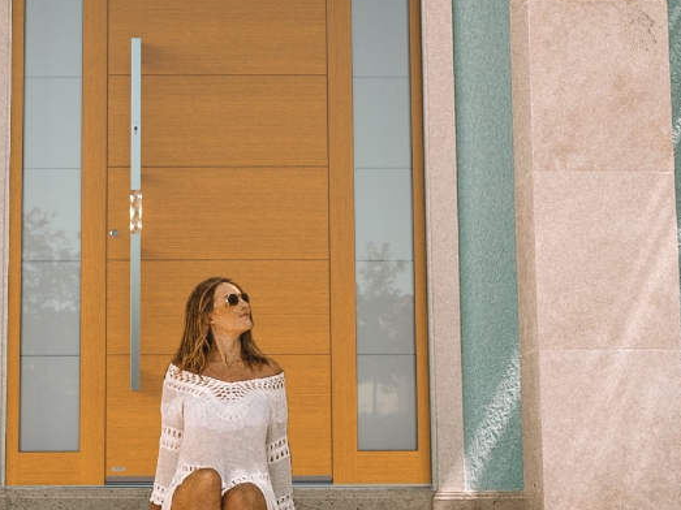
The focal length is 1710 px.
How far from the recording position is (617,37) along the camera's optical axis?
6430mm

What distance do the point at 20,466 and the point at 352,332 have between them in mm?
1524

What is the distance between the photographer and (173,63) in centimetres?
742

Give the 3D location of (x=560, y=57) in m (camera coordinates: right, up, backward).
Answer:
(0.81, 0.73, -6.39)

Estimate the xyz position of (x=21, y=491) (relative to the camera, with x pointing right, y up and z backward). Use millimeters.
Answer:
(-1332, -985, -7147)

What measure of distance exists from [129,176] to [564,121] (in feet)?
6.57

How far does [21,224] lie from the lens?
7318 millimetres

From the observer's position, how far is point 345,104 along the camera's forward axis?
749 cm

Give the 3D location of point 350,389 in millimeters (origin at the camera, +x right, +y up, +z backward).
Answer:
(41, -575, -7416)

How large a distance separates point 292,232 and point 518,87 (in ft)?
4.51

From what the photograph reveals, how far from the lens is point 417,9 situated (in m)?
7.53

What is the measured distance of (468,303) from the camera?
733 cm

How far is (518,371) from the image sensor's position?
290 inches

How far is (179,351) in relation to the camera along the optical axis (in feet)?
21.0

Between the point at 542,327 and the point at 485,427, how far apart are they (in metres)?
1.12

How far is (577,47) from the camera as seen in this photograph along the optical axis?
641cm

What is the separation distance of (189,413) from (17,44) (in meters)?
2.06
